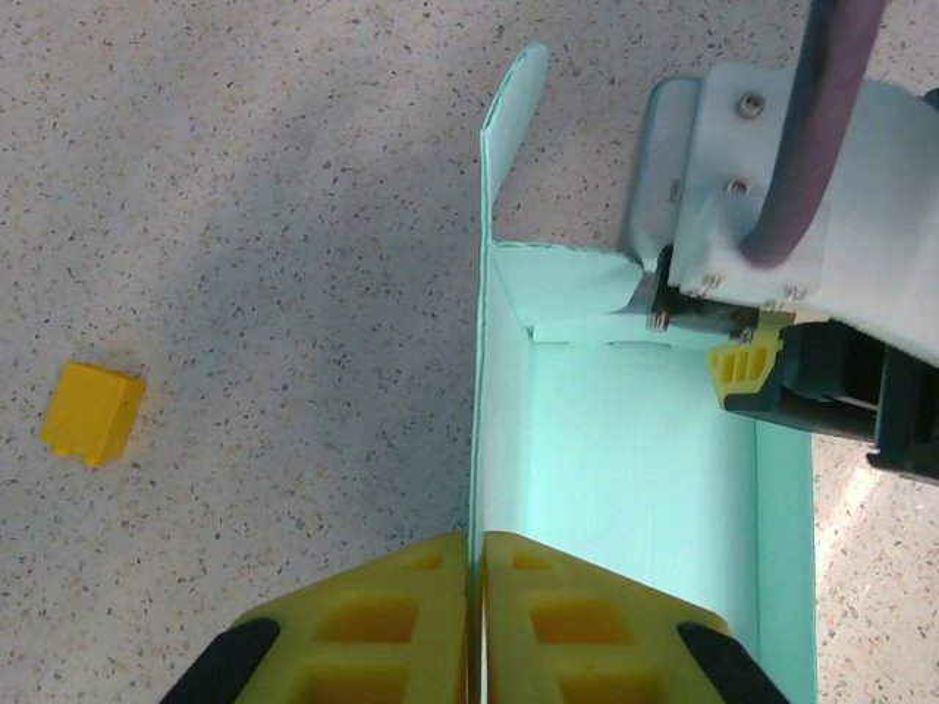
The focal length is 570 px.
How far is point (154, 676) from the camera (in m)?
0.254
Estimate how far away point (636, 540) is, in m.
0.245
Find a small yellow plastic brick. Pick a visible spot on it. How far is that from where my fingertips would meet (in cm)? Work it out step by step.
Where the fingertips would meet: pixel (477, 561), depth ~ 9.3 cm
Small yellow plastic brick: pixel (96, 402), depth ~ 25.6 cm
Ahead = object depth - fingertip depth = 25.6 - 9.3 = 16.3 cm
Right of the fingertips ~ -17.0 cm
Down from the fingertips ~ -1.1 cm
Distance = sqrt(ahead**2 + right**2 + down**2) = sqrt(16.3**2 + (-17.0)**2 + (-1.1)**2) = 23.6 cm
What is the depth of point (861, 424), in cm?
16.8
